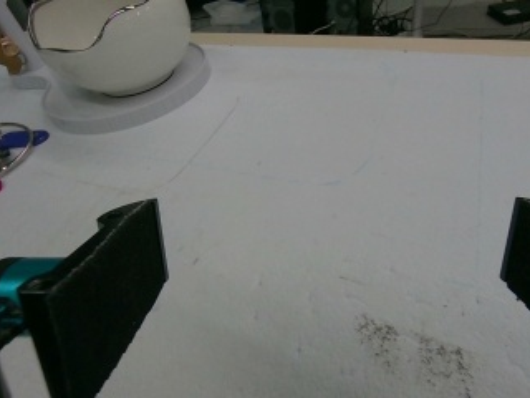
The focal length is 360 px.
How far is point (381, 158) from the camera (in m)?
0.251
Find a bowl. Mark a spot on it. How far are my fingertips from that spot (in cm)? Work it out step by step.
Where the fingertips would meet: pixel (323, 219), depth ≈ 11.2 cm
Bowl: pixel (110, 43), depth ≈ 27.8 cm
Ahead = object depth - fingertip depth = 27.8 - 11.2 = 16.6 cm
Right of the fingertips ≈ -15.2 cm
Down from the fingertips ≈ -12.6 cm
Total distance = √(ahead² + right² + down²) = √(16.6² + (-15.2)² + (-12.6)²) = 25.8 cm
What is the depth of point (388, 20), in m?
1.924
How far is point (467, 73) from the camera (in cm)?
31.4
